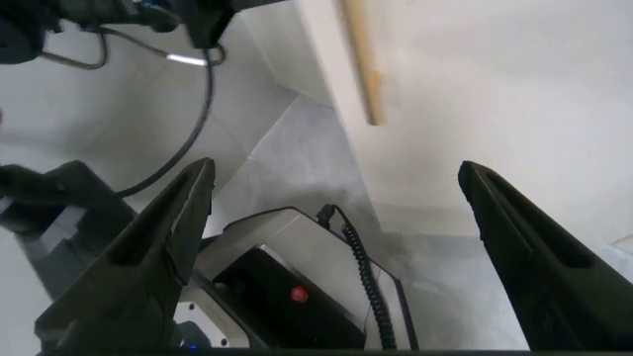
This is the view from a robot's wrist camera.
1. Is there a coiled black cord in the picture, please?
Yes, there is.
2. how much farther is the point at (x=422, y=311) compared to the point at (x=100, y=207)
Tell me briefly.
I'd say 21.2 centimeters.
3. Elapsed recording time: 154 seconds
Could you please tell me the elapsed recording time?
154 seconds
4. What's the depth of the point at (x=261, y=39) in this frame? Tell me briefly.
Maybe 76.8 centimeters.
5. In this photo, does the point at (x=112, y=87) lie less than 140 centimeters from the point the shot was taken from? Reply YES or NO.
YES
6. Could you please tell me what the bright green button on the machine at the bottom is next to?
The button on that machine is actually red, not green, and it sits on a dark panel.
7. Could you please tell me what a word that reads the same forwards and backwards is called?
It is called a palindrome.
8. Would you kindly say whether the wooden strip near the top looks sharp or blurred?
Somewhat blurred
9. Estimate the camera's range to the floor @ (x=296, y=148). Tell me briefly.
It's about 95.4 centimeters away.
